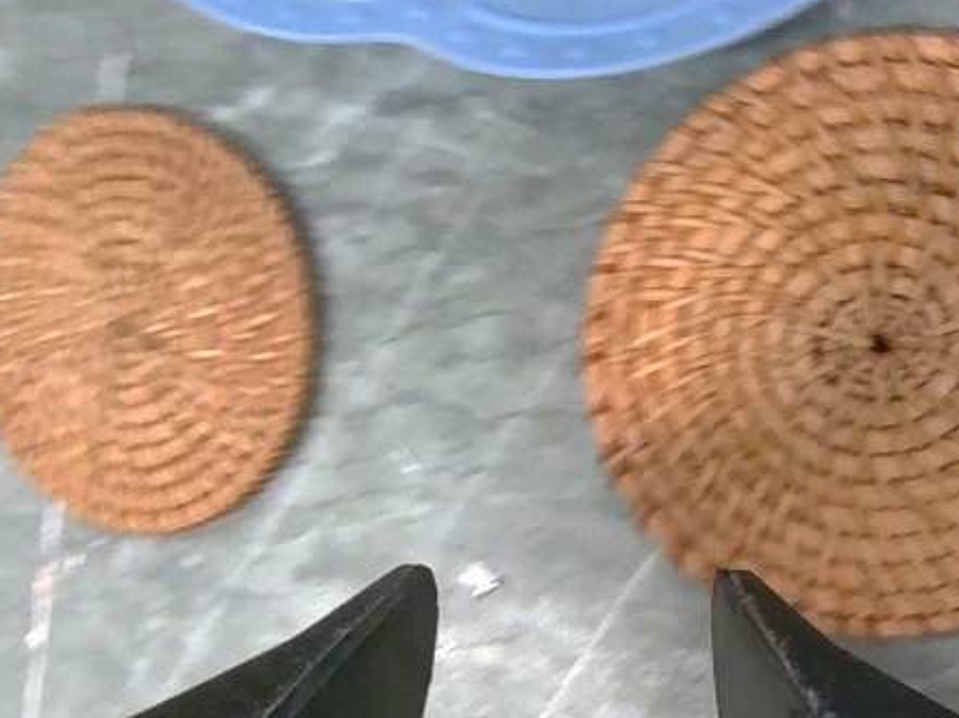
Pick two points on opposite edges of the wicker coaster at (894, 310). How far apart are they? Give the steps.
Physical size ≈ 10.6 cm
Opposite edges: (894, 33), (894, 634)
Size in the image = 634 − 33 = 601 px
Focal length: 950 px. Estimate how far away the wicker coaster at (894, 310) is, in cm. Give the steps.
Distance from the camera = focal length × physical size / size in the image = 950 × 10.6 / 601 = 16.8 cm
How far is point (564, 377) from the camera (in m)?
0.191
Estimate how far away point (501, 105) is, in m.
0.189
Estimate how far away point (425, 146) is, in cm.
19.5
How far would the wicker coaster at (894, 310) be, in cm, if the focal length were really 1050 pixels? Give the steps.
Distance from the camera = focal length × physical size / size in the image = 1050 × 10.6 / 601 = 18.5 cm
